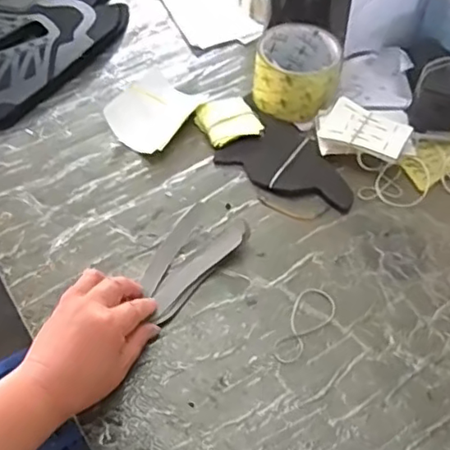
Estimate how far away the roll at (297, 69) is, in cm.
63.7
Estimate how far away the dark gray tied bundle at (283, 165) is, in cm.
60.9
